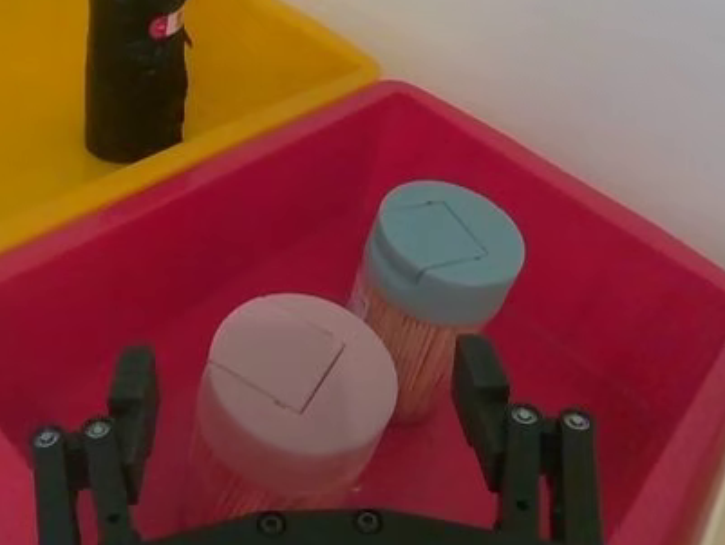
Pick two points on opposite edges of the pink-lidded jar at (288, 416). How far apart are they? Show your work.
Physical size ~ 4.5 cm
Opposite edges: (199, 403), (381, 430)
Apparent size = sqrt((381 - 199)**2 + (430 - 403)**2) = 184 px
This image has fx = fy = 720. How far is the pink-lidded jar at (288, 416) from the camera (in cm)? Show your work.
Distance = focal length * physical size / apparent size = 720 * 4.5 / 184 = 17.6 cm
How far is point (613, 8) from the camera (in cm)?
31.7
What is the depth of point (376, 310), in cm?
23.6
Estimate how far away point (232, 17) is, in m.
0.38
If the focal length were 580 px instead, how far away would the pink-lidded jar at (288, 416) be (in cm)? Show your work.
Distance = focal length * physical size / apparent size = 580 * 4.5 / 184 = 14.2 cm
